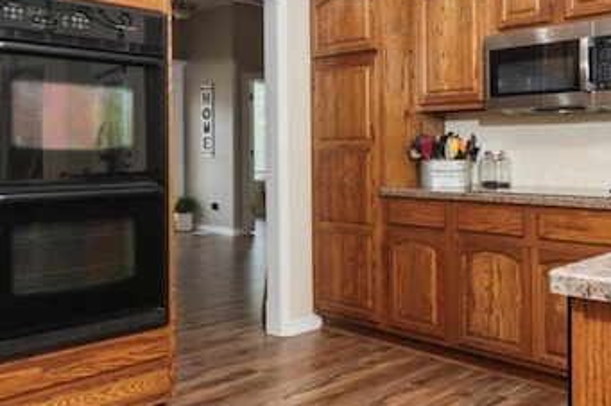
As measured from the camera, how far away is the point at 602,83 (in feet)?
9.49

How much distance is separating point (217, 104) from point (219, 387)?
18.2 feet

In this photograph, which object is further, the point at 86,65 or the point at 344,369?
the point at 344,369

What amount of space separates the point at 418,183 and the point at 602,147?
3.51 ft

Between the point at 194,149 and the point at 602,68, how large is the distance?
6.32m

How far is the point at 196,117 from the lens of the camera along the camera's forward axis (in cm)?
848

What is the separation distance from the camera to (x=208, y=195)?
839 cm

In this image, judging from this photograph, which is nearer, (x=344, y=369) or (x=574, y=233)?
(x=574, y=233)

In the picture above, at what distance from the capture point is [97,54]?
2.49m

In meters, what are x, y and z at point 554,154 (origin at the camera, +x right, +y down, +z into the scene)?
(1.39, -0.27, 3.49)

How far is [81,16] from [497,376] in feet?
8.08

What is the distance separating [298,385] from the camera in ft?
10.3

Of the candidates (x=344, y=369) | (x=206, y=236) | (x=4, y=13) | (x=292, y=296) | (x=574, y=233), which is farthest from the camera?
(x=206, y=236)

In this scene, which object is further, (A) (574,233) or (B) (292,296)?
(B) (292,296)

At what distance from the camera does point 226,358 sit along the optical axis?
3.55 metres

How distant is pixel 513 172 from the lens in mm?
3686

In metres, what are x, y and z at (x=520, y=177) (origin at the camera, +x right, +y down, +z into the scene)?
(1.25, -0.15, 3.66)

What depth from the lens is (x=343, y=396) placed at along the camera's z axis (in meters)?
2.98

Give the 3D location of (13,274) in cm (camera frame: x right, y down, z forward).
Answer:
(-101, 24, 237)

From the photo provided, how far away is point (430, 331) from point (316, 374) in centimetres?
66

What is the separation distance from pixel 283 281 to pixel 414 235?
2.89 feet

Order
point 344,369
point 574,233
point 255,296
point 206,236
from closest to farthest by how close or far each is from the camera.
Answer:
point 574,233 < point 344,369 < point 255,296 < point 206,236

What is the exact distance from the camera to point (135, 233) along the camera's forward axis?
2653 millimetres
